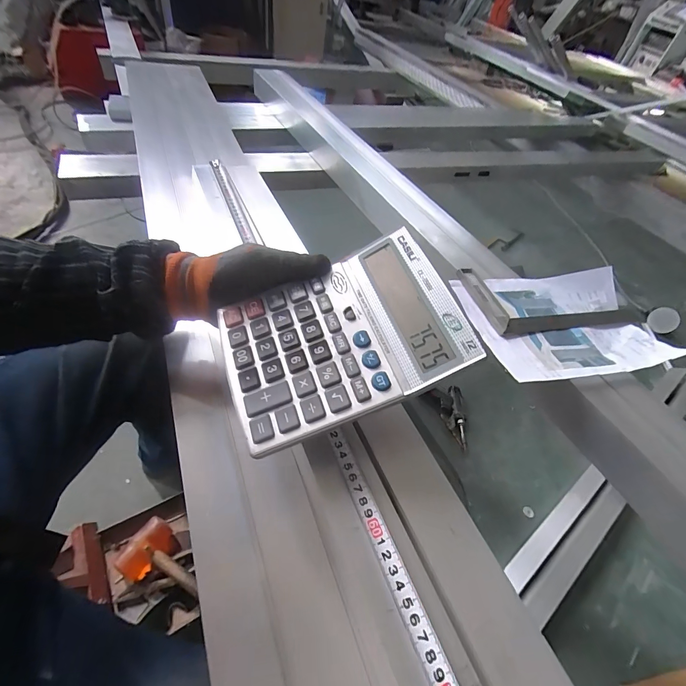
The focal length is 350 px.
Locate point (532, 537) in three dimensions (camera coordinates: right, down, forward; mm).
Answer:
(502, 514, 935)

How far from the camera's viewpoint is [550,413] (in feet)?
1.63

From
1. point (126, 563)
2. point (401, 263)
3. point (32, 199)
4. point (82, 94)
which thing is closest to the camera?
point (401, 263)

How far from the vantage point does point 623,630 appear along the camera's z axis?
0.86 metres

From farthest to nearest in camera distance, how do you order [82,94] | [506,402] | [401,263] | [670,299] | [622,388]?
[670,299] > [82,94] > [506,402] > [622,388] > [401,263]

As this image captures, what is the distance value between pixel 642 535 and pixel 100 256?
144.4cm

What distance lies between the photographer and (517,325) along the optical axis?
1.686ft

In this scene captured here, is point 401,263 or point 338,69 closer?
point 401,263

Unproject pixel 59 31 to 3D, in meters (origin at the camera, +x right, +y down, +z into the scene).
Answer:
(-1.313, -1.440, 1.633)

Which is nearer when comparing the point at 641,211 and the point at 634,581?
the point at 634,581

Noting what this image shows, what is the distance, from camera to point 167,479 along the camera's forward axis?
90.9 cm

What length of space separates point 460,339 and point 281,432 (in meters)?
0.15

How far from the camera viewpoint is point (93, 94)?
161.9 cm

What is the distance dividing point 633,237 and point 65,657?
2526mm

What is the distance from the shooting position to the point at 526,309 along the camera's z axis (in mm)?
554

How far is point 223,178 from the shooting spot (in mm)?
545

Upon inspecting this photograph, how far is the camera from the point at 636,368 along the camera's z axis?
18.97 inches

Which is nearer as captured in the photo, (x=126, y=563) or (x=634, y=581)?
(x=126, y=563)

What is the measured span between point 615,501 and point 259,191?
1253 mm

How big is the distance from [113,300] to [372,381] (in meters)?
0.24

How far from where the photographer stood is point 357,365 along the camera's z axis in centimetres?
28.2

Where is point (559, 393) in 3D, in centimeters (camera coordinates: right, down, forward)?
(29.1, 6.8, 47.5)

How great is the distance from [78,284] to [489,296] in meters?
0.52
